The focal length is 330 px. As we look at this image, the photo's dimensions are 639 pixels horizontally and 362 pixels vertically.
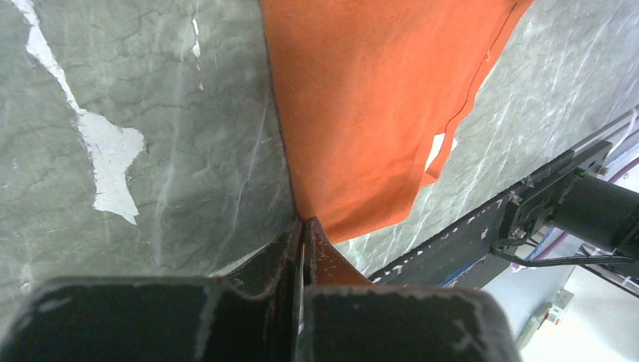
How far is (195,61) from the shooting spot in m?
0.098

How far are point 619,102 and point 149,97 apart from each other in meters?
0.464

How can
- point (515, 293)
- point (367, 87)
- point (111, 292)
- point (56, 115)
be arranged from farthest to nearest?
1. point (515, 293)
2. point (367, 87)
3. point (56, 115)
4. point (111, 292)

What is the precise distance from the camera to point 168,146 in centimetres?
10.5

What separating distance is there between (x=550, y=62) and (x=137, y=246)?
27.3 centimetres

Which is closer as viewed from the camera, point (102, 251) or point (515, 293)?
point (102, 251)

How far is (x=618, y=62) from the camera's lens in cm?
29.9

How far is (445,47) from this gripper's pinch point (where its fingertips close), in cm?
10.4

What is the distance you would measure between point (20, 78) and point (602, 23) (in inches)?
13.64

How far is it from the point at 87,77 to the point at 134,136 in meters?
0.019

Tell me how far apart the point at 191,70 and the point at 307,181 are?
0.063 meters

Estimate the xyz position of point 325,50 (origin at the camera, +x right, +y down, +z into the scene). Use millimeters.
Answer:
(2, -48, 116)

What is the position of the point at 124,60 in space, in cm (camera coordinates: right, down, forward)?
(-5.3, -3.3, 8.8)

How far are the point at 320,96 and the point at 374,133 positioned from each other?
37mm

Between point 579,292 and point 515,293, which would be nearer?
point 515,293

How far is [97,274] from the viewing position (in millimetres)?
110

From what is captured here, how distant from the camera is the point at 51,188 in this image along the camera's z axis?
0.092m

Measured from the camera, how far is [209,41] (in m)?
0.098

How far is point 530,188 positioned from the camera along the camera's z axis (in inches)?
11.92

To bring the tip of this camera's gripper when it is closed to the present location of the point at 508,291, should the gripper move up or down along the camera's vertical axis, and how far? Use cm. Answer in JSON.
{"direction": "down", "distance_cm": 12.7}

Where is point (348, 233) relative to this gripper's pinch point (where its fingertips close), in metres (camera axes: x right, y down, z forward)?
(0.022, 0.009, 0.021)

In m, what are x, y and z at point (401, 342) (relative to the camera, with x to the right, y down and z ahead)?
(0.008, 0.015, 0.030)

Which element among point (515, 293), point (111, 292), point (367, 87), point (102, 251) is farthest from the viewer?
point (515, 293)

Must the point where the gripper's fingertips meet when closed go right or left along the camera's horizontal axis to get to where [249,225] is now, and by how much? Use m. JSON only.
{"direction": "left", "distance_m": 0.023}

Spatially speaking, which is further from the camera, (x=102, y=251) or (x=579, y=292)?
(x=579, y=292)

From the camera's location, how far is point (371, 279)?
0.708 feet

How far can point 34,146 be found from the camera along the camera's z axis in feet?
0.280
